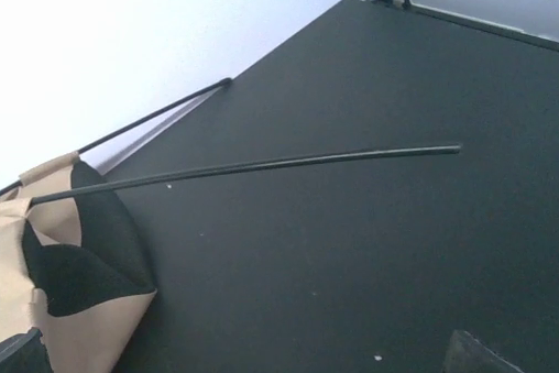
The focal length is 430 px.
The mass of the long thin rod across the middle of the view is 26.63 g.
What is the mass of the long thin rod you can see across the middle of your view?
The rod's mass is 26.63 g.
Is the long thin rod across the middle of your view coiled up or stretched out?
Stretched out
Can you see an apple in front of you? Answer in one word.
No
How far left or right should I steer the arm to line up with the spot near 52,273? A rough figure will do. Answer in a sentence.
It's 133mm to the left.
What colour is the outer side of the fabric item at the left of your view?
Beige or light tan
